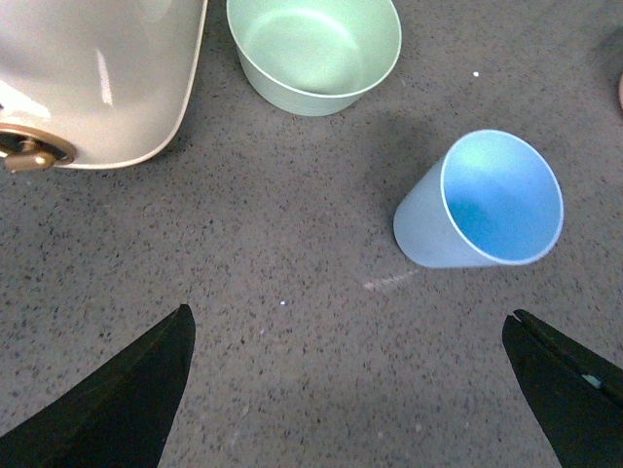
Query: i'm wondering: would 20 inches forward leave the fingertips short of the mint-green bowl @ (312, 54)?
1) No
2) Yes
Result: 1
Query: The gripper should back off from the cup; which way should it move sideways?
1) left
2) right
Result: 1
Query: Hey, if I nudge the gripper 10 inches forward, are the fingertips going to end up past the cup?
1) No
2) Yes
Result: 2
